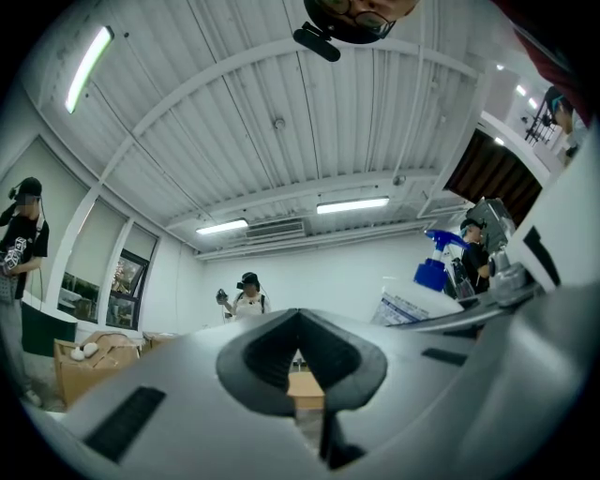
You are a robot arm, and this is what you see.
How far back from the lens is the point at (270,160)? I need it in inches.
68.1 in
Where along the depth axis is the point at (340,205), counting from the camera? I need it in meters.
2.072 m
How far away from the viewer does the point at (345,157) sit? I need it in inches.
68.3 in
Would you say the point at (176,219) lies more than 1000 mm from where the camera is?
yes
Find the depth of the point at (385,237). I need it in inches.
122.9 in
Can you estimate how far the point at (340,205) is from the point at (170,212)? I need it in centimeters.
334.9 cm
